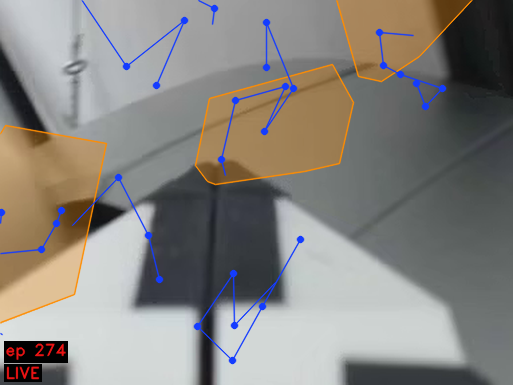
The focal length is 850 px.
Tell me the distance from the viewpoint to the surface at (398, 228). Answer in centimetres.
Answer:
20.6
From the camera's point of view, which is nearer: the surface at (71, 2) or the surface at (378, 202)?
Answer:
surface at (378, 202)
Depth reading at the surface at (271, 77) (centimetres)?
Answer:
29.6
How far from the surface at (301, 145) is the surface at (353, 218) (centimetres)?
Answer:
4.2
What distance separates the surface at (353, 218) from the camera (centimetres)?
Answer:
21.2
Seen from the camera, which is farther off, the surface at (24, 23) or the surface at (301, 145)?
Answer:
surface at (24, 23)
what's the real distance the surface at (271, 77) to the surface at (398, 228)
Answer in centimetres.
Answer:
10.6
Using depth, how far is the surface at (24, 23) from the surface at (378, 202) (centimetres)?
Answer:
50.0
